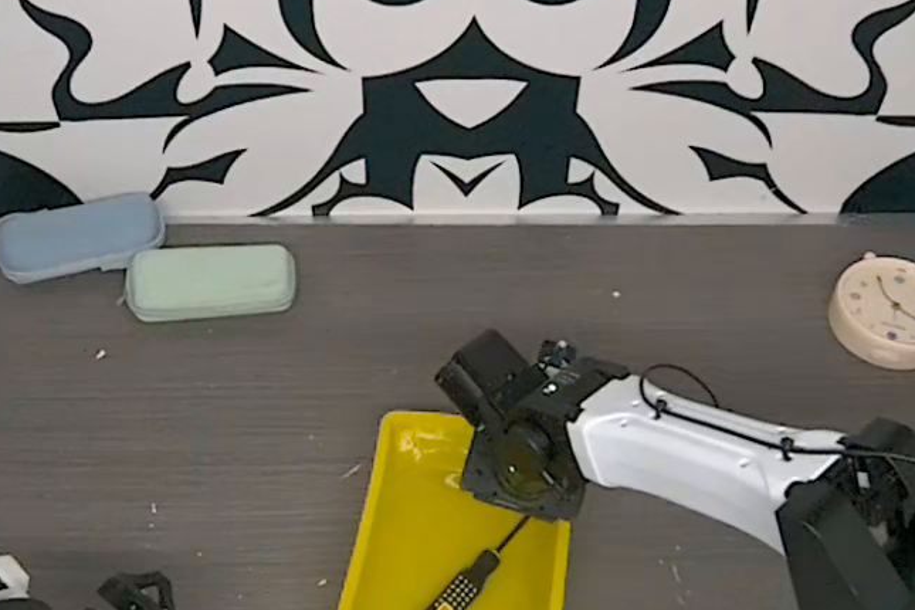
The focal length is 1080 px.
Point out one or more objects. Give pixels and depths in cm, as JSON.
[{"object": "blue glasses case", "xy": [56, 240], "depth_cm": 119.0}, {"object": "green glasses case", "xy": [182, 281], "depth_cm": 114.3}, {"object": "pink round clock", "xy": [888, 312], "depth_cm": 112.1}]
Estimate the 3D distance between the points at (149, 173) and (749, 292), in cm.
68.6
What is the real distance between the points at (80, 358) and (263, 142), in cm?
30.8
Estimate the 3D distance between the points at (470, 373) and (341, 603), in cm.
22.3
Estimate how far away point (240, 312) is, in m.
1.131
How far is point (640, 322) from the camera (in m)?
1.140
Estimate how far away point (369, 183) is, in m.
1.247
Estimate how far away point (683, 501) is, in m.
0.653
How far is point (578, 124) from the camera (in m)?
1.187
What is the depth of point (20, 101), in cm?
115.3
